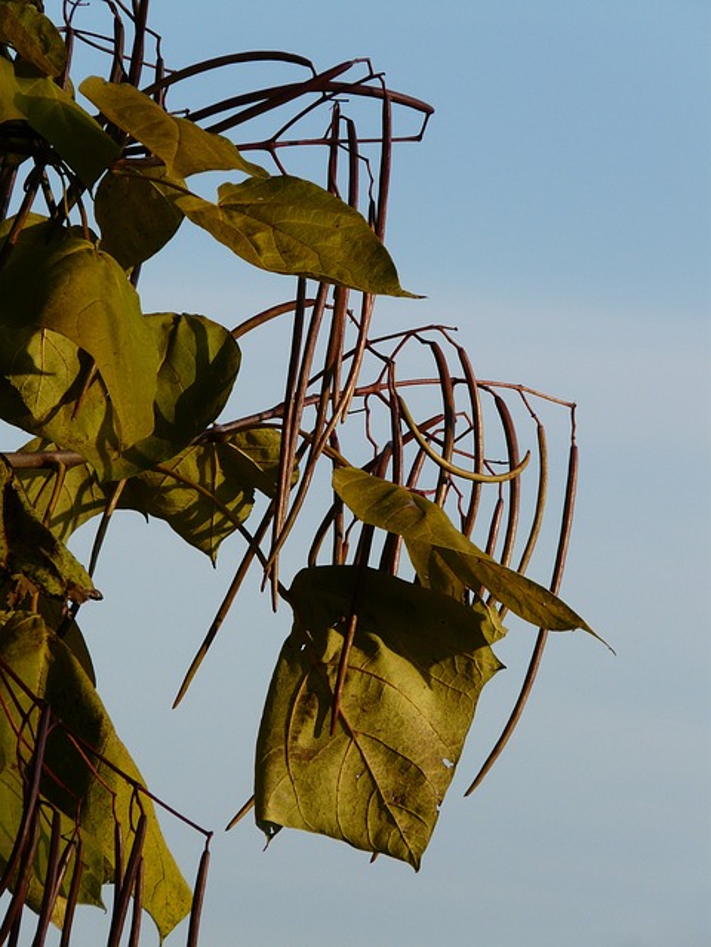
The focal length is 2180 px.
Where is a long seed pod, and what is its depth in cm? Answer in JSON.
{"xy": [541, 632], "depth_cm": 180.6}
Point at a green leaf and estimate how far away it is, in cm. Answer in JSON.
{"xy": [376, 709], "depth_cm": 175.0}
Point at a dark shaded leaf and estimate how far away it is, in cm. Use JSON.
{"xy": [134, 216], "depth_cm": 165.1}
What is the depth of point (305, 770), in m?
1.748
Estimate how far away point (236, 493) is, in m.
1.967
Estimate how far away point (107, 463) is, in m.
1.645
